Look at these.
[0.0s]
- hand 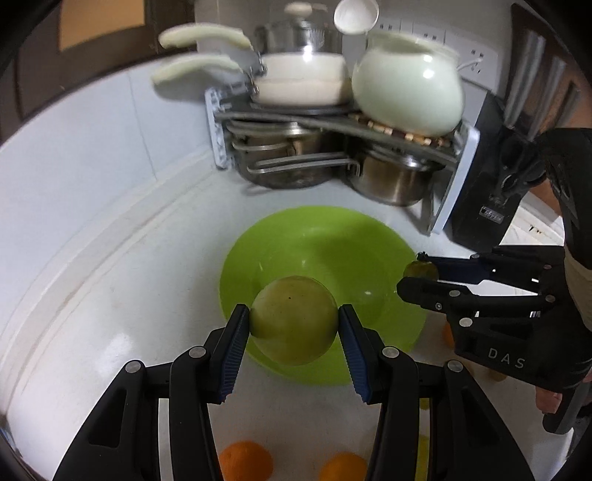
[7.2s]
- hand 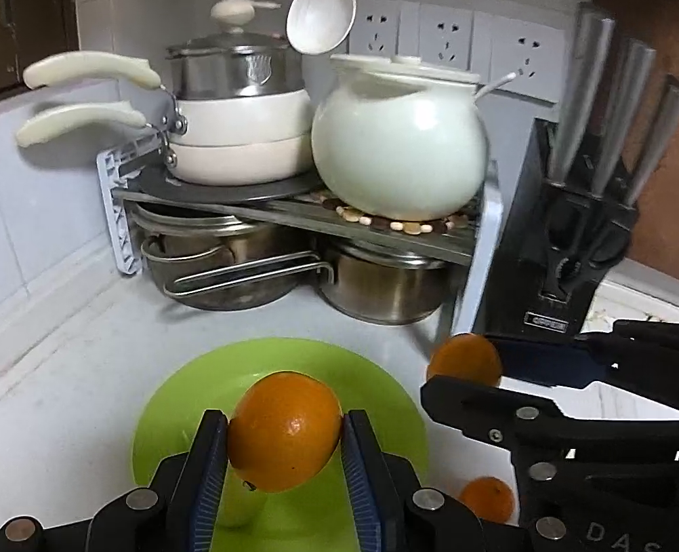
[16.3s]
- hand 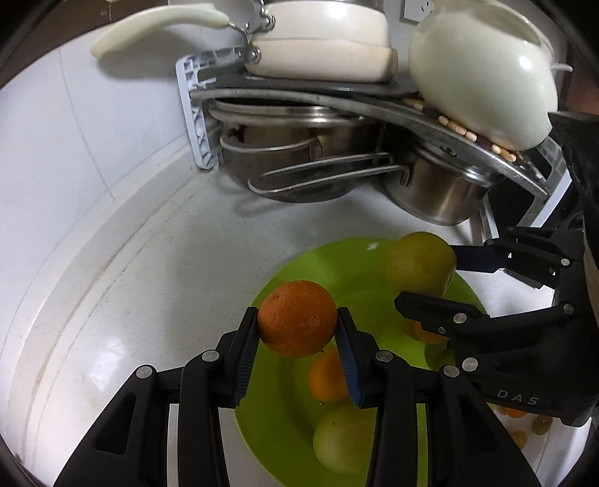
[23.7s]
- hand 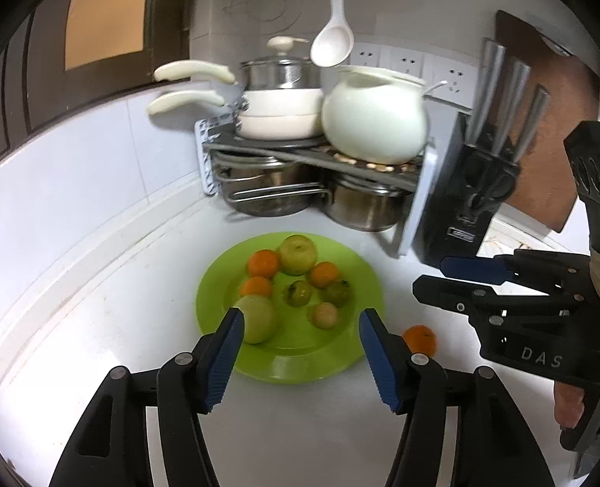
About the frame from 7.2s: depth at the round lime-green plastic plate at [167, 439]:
27.7 cm
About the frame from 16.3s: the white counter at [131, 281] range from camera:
19.1 cm
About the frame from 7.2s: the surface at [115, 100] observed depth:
40.6 cm
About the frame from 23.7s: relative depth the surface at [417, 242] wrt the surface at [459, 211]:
10.5 cm
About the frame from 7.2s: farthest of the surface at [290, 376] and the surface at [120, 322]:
The surface at [120, 322]
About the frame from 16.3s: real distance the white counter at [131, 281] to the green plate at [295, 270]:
17.0 cm
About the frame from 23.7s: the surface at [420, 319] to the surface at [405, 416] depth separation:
9.2 cm
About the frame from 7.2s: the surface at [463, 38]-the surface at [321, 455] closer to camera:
The surface at [321, 455]
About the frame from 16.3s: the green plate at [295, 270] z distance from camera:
18.2 cm
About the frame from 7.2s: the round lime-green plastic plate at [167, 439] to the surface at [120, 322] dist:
18.6 cm
